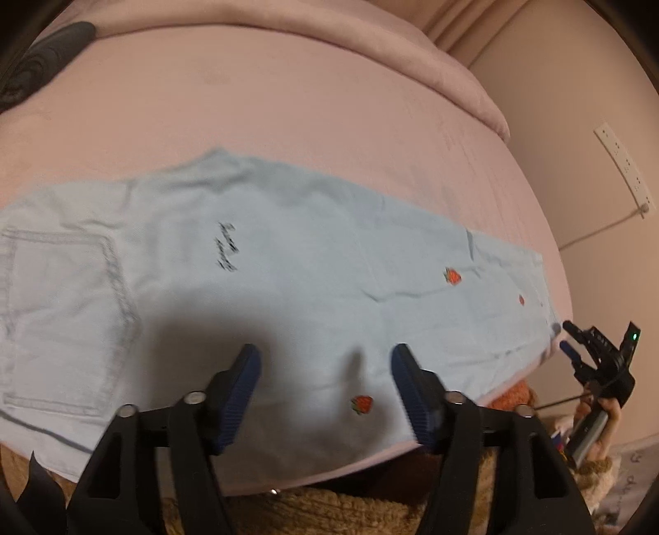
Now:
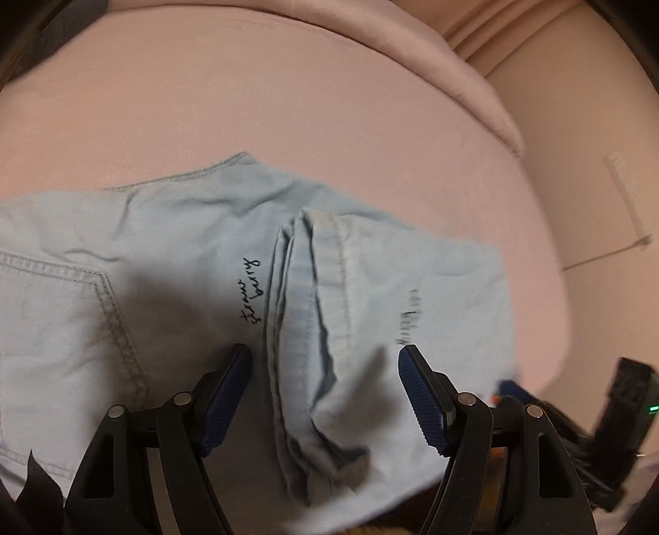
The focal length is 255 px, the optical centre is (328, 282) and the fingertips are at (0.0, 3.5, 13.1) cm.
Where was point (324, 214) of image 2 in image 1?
[286, 187]
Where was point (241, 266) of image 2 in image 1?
[218, 228]
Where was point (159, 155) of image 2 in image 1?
[154, 154]
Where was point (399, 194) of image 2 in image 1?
[367, 170]
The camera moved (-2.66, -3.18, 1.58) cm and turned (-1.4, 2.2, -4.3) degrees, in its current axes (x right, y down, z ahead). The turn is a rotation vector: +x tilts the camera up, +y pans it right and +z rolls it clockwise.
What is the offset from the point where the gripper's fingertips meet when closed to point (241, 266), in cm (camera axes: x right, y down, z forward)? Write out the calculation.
Same point in image 1: (218, 228)
Lens distortion: too large to triangulate
Depth: about 11.7 cm
Right of the camera = (x - centre x) * depth / focal length = (241 - 328) * 11.7 / 255 = -4.0 cm
Down from the camera = (y - centre y) * depth / focal length = (266 - 282) * 11.7 / 255 = -0.7 cm
Offset = (right, down, depth) - fingertips = (-4.0, -0.7, 11.7) - (0.0, 3.5, 13.1) = (-4.0, -4.2, -1.4) cm
Is that point where the fingertips would close? no
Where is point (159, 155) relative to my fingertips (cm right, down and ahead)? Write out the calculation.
Same point in image 1: (154, 154)
Lens distortion: too large to triangulate
Depth: about 12.1 cm
Right of the camera: about -10.7 cm
Down from the camera: about -8.1 cm
Offset = (right, down, depth) - fingertips = (-10.7, -8.1, 12.1) - (0.0, 3.5, 13.1) = (-10.7, -11.6, -1.0) cm
Is that point where the fingertips would close? no
